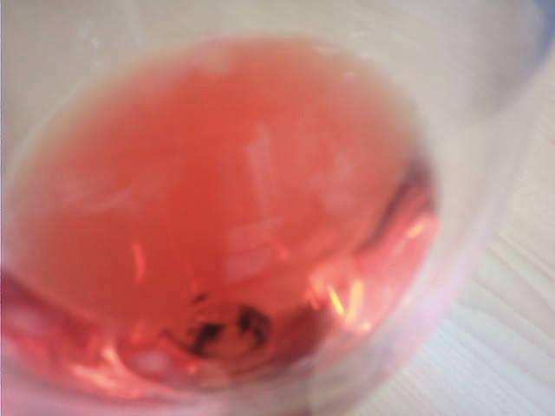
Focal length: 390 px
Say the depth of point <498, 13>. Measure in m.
0.442m.
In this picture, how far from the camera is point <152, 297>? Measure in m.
0.222m.
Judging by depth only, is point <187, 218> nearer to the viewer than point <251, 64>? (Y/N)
Y.
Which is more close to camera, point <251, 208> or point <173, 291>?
Point <173, 291>.
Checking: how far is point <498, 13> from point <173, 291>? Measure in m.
0.458m.
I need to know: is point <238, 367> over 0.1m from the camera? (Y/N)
Y.
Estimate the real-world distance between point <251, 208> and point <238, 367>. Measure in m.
0.106m.
